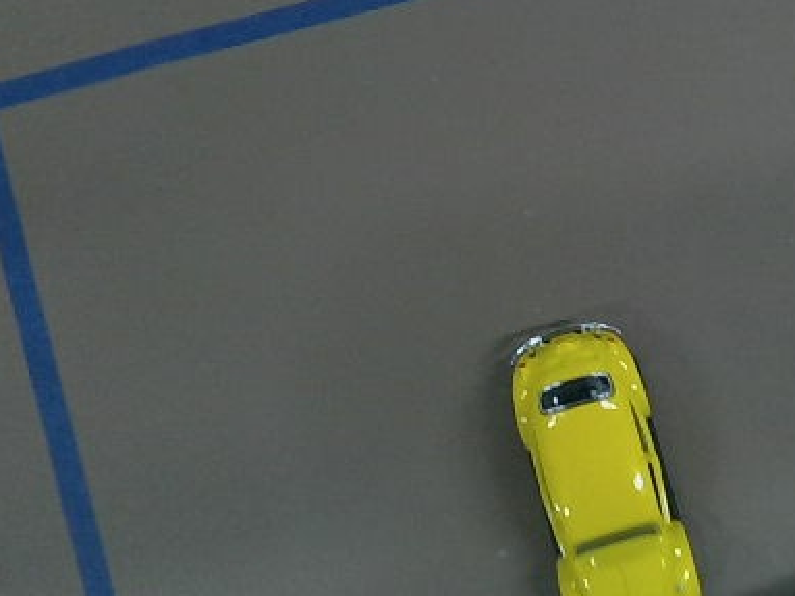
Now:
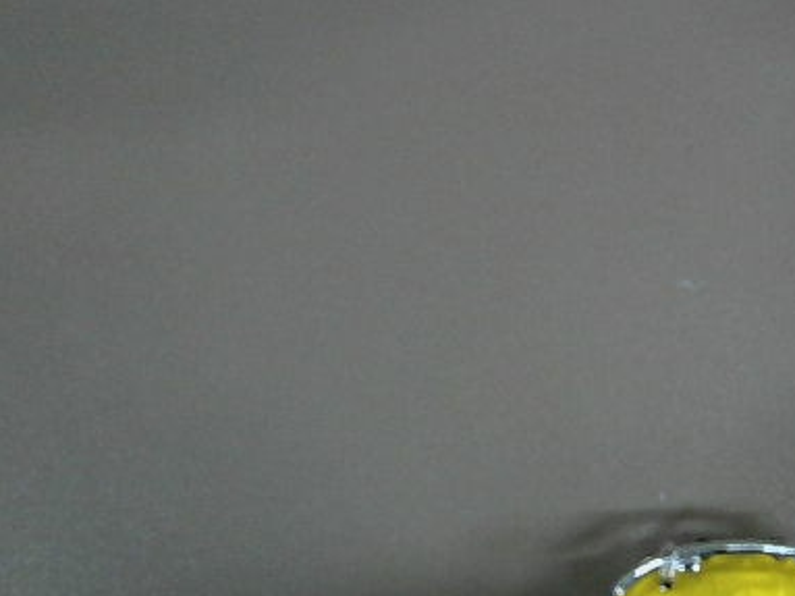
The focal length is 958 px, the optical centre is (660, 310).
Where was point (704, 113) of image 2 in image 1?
[599, 83]
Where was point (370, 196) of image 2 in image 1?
[405, 163]
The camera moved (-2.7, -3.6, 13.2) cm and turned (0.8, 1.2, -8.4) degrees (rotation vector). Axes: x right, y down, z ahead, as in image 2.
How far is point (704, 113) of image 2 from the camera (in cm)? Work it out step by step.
Match in image 1: (599, 83)
Lens distortion: small
Corrected for the turn = (599, 83) rotated by (-0.8, -1.2, 8.4) degrees = (612, 89)
Shift in x = 612 - 704 = -92 px
Pixels from centre = 612 - 660 = -48 px
Depth = (focal length * move right - pixels from centre * move ahead) / shift = (958 * (-2.7) - (-48) * 13.2) / (-92) = (-2586.6 - (-633.6)) / (-92) = -1953 / (-92) = 21.2 cm
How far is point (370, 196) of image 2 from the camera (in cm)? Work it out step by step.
Match in image 1: (405, 163)
Lens distortion: small
Corrected for the turn = (405, 163) rotated by (-0.8, -1.2, 8.4) degrees = (407, 139)
Shift in y = 139 - 196 = -57 px
Pixels from centre = 139 - 310 = -171 px
Depth = (focal length * move down - pixels from centre * move ahead) / shift = (958 * (-3.6) - (-171) * 13.2) / (-57) = (-3448.8 - (-2257.2)) / (-57) = -1191.6 / (-57) = 20.9 cm
